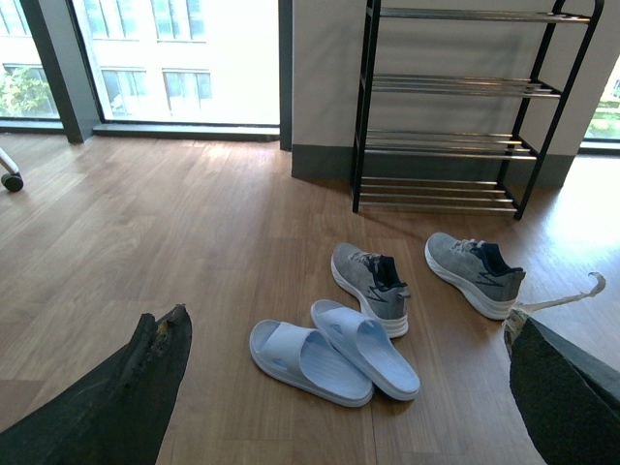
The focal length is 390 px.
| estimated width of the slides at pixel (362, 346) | 8.3 cm |
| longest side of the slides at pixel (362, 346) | 23.3 cm |
